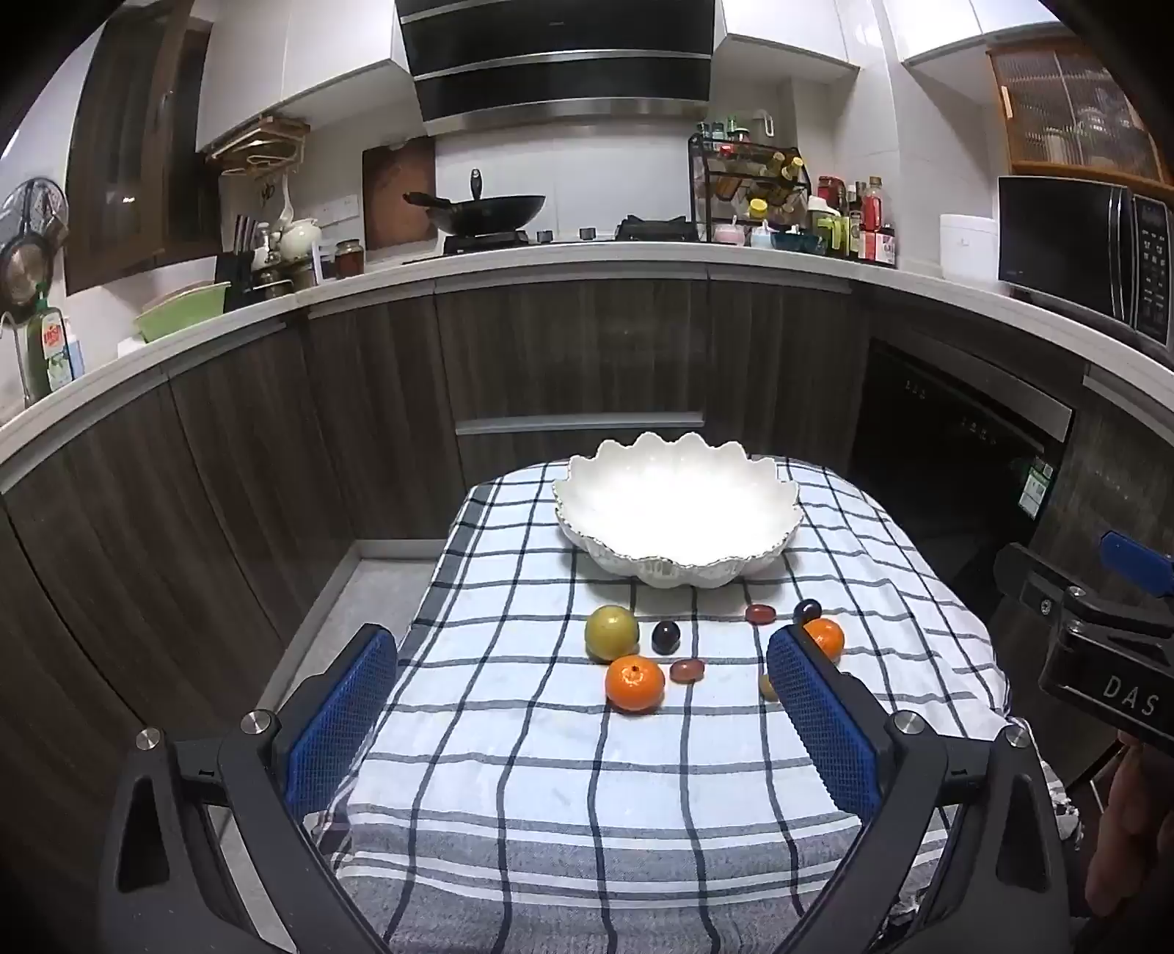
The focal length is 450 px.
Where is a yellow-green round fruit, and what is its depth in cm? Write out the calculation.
Pixel: (611, 632)
Endpoints: (584, 634), (639, 634)
Span in pixels = 639 - 584 = 55 px
Actual span: about 4.6 cm
Distance from the camera = focal length * actual span / span in pixels = 450 * 4.6 / 55 = 37.6 cm
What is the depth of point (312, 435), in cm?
100.1
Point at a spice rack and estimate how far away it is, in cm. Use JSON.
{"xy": [749, 184], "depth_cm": 102.7}
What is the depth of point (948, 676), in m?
0.278
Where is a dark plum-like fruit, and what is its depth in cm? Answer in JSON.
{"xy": [666, 637], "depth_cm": 37.3}
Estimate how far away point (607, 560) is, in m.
0.424
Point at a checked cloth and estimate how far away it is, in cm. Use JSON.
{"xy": [514, 793], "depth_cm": 26.5}
